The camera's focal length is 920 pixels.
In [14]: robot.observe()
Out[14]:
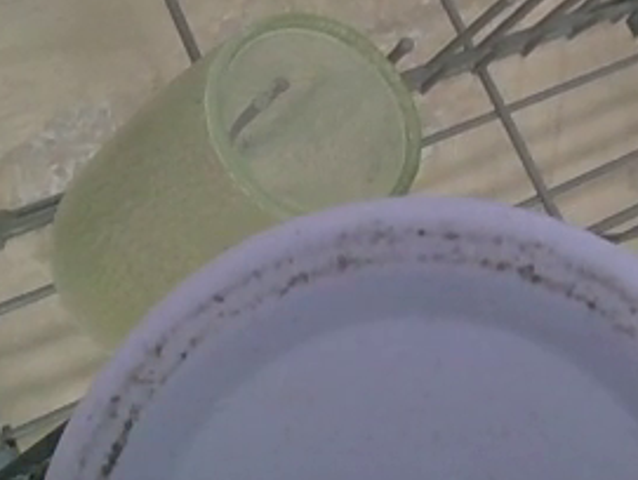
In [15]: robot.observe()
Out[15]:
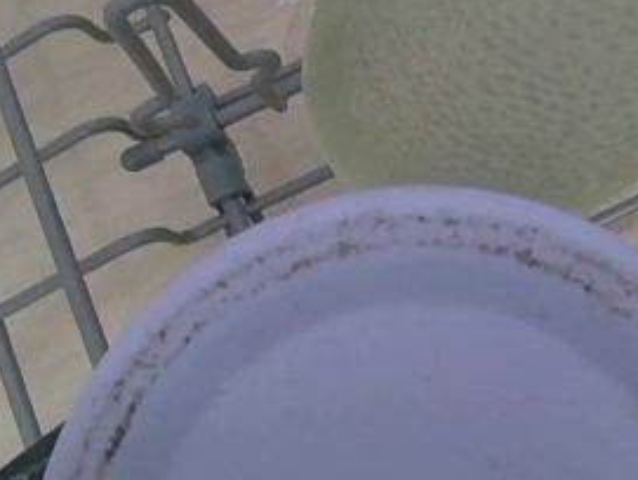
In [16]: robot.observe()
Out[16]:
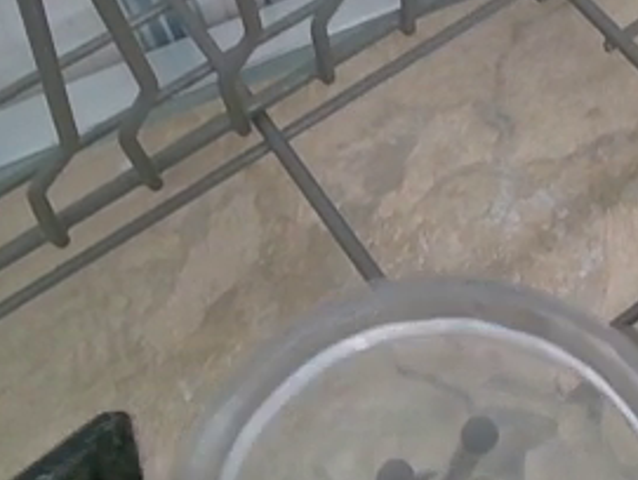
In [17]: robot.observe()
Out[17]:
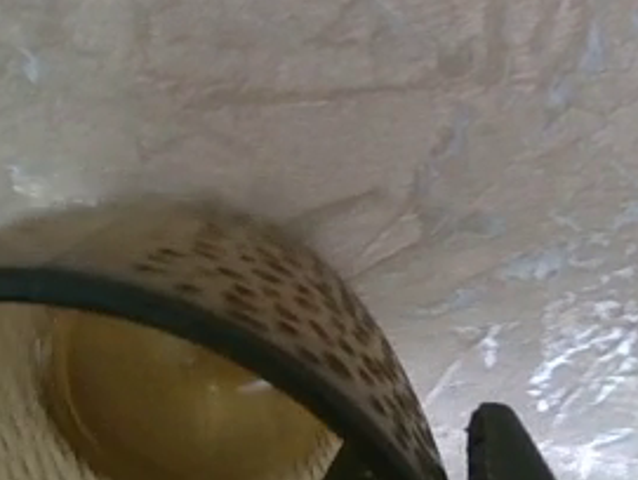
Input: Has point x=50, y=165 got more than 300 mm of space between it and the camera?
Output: no
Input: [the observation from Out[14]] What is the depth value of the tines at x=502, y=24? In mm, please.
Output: 401
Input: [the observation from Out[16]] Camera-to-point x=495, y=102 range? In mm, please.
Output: 269
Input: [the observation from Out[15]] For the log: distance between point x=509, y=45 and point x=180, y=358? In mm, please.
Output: 64
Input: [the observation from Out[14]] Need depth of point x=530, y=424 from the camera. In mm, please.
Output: 80
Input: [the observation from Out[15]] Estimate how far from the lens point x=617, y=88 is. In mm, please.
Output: 117
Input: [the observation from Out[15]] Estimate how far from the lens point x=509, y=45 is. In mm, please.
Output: 120
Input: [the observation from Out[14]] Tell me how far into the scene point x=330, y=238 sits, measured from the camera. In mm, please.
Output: 82
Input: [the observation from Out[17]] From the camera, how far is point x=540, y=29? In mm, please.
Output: 137
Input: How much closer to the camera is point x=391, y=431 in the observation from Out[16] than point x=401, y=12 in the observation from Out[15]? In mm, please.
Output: 34
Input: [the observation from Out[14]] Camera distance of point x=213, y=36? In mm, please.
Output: 393
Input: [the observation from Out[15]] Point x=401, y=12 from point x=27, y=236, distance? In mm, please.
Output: 173
